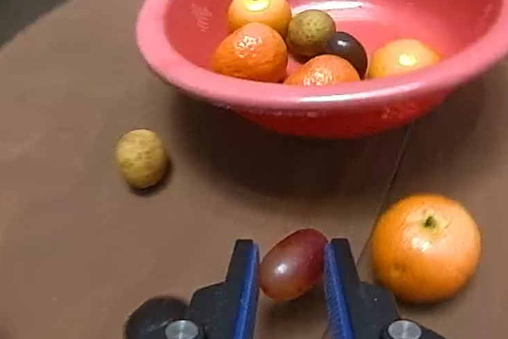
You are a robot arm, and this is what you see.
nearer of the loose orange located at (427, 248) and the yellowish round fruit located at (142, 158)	the loose orange
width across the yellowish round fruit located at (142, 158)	1.0in
